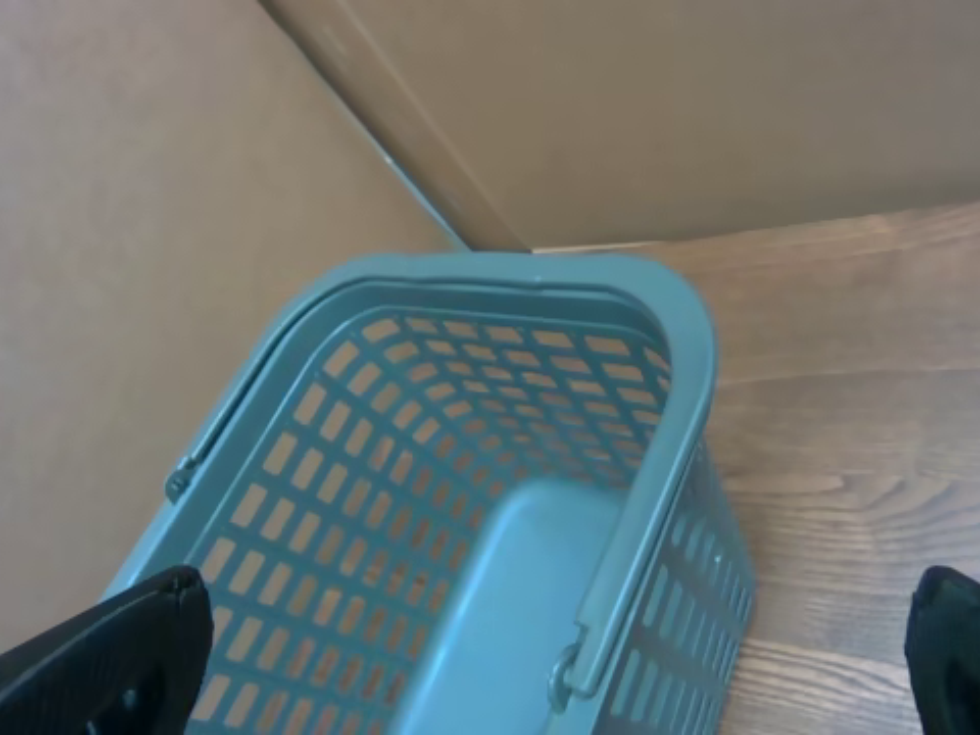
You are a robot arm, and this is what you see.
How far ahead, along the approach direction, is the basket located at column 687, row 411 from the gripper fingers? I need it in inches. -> 5.5 in.
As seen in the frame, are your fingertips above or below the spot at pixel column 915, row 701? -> Above.
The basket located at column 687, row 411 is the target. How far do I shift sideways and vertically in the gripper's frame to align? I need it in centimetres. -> Right: 5.2 cm and down: 4.8 cm.
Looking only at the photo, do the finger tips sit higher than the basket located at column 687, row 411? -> No.
